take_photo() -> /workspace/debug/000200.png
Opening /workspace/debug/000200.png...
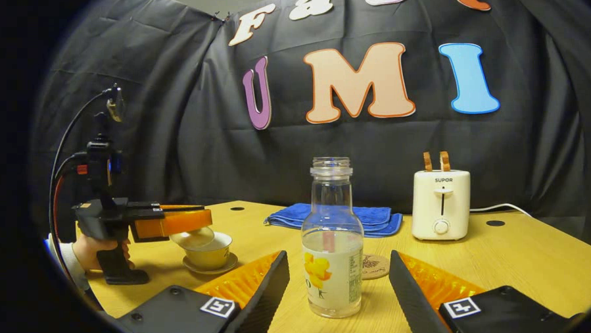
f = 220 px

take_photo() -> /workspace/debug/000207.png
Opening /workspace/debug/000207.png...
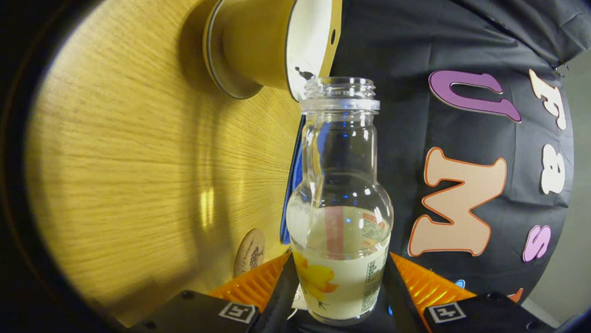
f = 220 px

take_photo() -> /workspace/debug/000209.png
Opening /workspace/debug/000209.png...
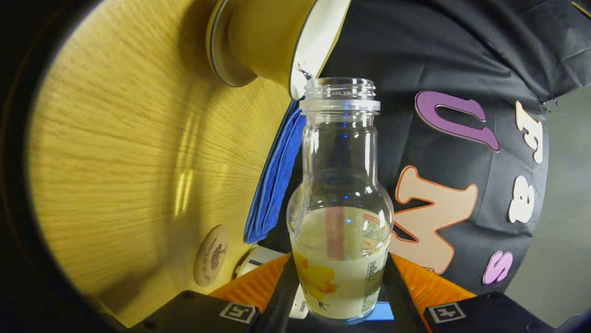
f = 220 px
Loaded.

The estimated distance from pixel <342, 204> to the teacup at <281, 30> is 0.09 meters.
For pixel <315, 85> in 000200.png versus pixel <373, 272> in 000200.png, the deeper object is pixel <315, 85> in 000200.png.
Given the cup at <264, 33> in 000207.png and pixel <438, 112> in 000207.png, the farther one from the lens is pixel <438, 112> in 000207.png.
